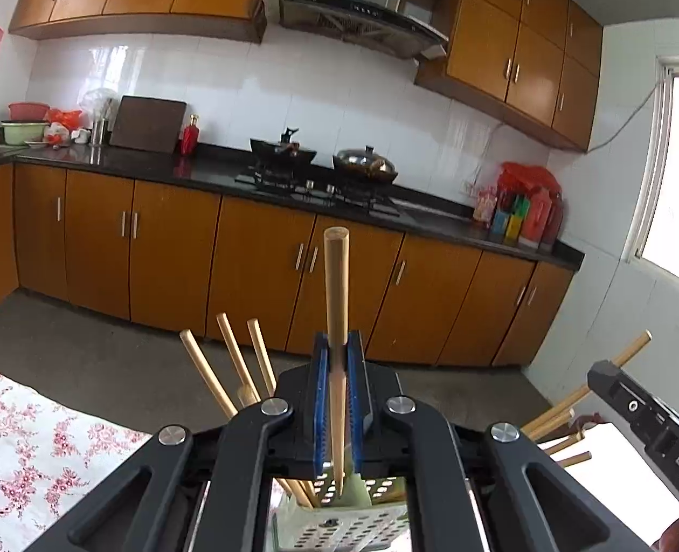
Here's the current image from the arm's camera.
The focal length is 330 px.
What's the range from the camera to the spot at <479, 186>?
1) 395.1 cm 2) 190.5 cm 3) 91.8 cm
2) 190.5 cm
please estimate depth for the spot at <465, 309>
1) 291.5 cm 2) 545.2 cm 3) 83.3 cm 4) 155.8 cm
4) 155.8 cm
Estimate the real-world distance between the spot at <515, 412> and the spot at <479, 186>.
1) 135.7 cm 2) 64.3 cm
1) 135.7 cm
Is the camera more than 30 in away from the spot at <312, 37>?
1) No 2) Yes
2) Yes
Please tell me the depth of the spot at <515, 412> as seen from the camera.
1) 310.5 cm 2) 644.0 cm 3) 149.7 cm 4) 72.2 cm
3) 149.7 cm
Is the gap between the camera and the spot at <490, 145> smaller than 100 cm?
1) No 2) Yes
1) No
